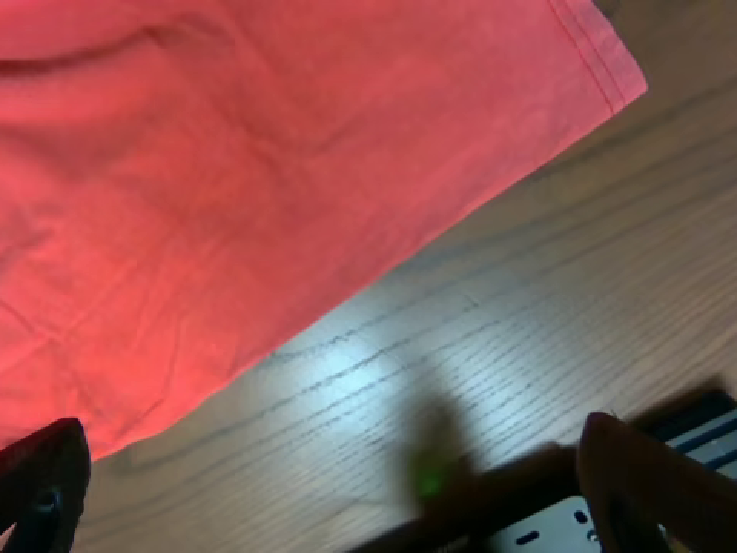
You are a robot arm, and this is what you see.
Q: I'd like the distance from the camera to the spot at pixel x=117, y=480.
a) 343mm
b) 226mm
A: a
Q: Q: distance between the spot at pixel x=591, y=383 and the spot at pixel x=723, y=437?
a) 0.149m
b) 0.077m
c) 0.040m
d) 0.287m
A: b
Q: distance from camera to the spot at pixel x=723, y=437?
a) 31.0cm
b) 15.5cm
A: a
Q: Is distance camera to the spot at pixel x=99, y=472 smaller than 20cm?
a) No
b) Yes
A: a
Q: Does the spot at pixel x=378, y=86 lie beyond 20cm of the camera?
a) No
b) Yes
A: b
